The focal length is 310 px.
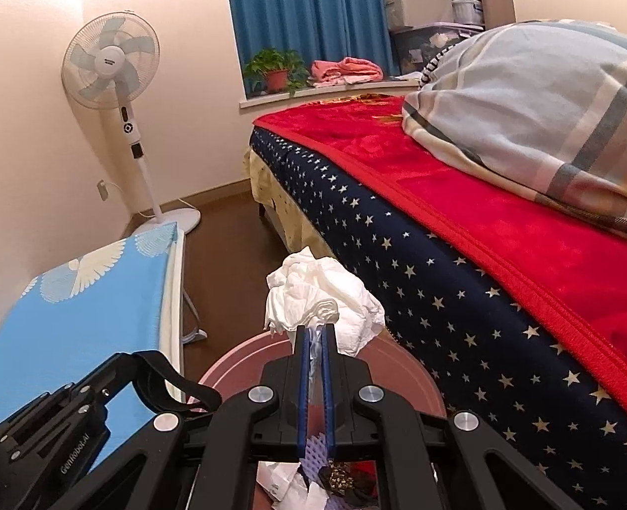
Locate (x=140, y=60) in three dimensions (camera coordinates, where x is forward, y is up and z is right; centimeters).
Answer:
(92.5, 80.9, -71.2)

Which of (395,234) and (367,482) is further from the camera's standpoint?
(367,482)

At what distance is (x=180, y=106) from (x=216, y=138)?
268mm

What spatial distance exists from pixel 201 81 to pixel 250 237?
855 millimetres

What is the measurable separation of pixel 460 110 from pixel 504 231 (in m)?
0.187

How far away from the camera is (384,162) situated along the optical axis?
0.361m

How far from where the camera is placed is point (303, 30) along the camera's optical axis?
5.951ft

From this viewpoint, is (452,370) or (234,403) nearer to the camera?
(234,403)

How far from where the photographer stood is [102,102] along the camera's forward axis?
96.1cm

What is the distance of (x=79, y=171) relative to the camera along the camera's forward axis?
0.933 meters

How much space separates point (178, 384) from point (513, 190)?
32.1 cm

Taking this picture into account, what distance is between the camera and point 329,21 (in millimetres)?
1799

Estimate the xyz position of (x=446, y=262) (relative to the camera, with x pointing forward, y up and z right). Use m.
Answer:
(0.216, -0.006, 0.101)

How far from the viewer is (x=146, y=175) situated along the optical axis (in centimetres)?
123.8

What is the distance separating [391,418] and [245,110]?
1.646m

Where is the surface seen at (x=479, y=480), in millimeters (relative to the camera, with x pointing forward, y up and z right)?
(43, -46, 35)

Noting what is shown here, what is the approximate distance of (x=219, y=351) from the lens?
2.592ft

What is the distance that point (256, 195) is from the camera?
895 mm

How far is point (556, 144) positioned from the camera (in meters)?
0.189

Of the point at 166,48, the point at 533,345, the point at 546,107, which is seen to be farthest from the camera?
the point at 166,48

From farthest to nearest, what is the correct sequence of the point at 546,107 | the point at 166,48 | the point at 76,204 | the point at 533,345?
1. the point at 166,48
2. the point at 76,204
3. the point at 546,107
4. the point at 533,345

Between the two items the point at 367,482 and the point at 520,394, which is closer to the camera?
the point at 520,394

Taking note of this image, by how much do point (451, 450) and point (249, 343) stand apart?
294mm
